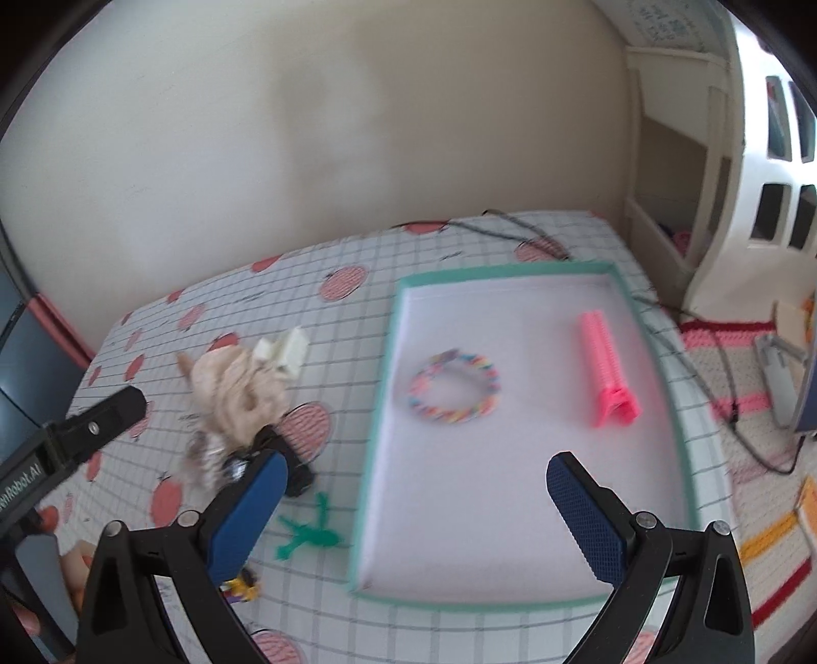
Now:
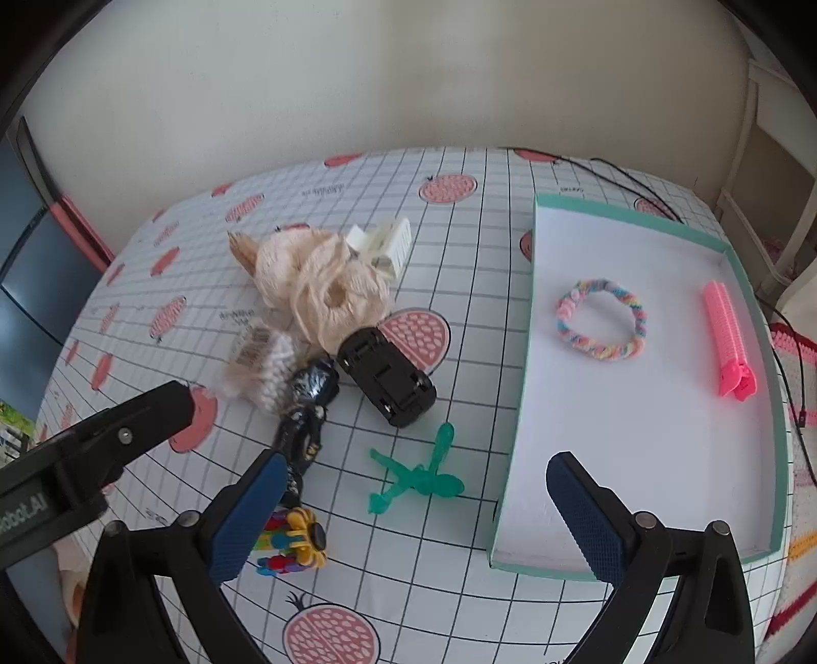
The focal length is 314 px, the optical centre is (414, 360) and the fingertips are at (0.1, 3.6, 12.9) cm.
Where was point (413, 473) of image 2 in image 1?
[307, 530]
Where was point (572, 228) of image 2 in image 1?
[434, 302]
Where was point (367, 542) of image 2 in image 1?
[283, 581]
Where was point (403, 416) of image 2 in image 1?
[291, 489]
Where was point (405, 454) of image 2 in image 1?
[301, 516]
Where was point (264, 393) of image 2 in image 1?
[206, 479]
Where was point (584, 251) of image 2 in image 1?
[444, 322]
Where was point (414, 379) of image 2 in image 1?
[298, 462]
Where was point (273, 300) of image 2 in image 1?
[206, 408]
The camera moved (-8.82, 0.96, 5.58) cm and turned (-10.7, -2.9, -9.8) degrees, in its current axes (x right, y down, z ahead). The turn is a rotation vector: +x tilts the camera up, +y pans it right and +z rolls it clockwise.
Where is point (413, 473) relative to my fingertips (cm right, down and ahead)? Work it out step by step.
In image 1: (307, 530)
Lens distortion: too large to triangulate
Depth: about 17.8 cm
Right of the camera: about 0.0 cm
Down from the camera: about 6.7 cm
Offset = (right, down, depth) - fingertips = (0.0, 6.7, 17.8) - (0.1, 3.6, 12.9) = (-0.1, 3.1, 4.9) cm
Between the fingers? no
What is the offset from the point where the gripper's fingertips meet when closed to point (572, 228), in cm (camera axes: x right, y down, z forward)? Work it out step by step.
In image 1: (434, 302)
Lens distortion: too large to triangulate
Depth: about 24.7 cm
Right of the camera: about 14.7 cm
Down from the camera: about -12.3 cm
Offset = (right, down, depth) - fingertips = (14.7, -12.3, 24.7) - (0.1, 3.6, 12.9) = (14.6, -15.9, 11.8) cm
Between the fingers? no
